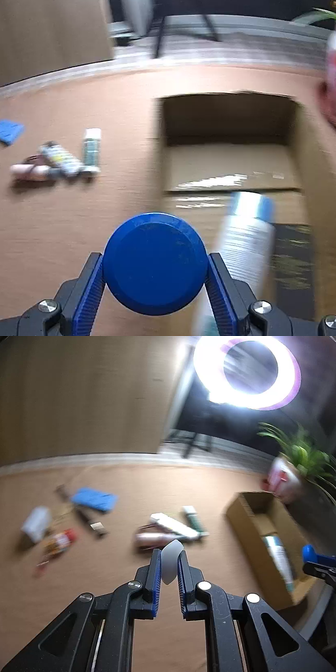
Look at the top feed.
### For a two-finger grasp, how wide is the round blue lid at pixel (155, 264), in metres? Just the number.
0.046

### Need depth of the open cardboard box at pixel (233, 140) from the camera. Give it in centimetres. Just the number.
29.1

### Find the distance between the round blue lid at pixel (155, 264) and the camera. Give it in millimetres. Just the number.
103

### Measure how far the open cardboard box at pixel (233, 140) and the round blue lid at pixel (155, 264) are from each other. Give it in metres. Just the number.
0.233

